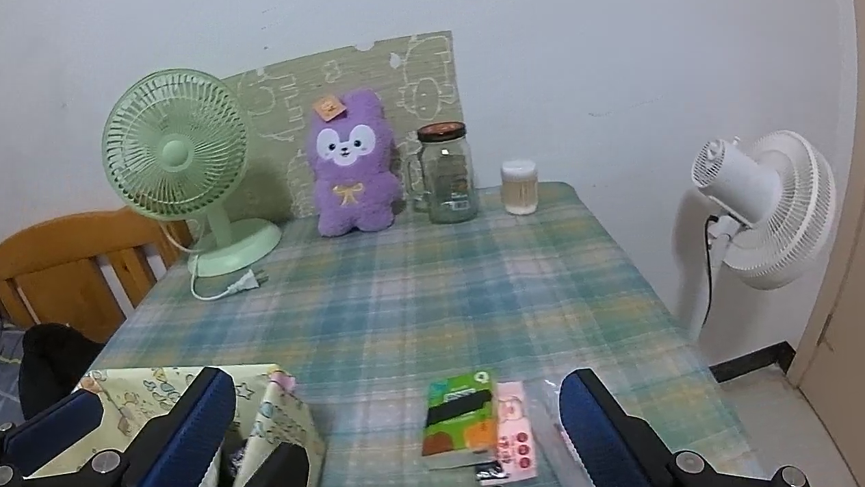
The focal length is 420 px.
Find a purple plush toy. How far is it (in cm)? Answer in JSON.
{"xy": [348, 147], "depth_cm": 61.5}
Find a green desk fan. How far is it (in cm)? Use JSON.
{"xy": [177, 131], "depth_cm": 48.5}
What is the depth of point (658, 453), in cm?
6.8
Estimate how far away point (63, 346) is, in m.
0.723
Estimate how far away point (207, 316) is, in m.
0.522
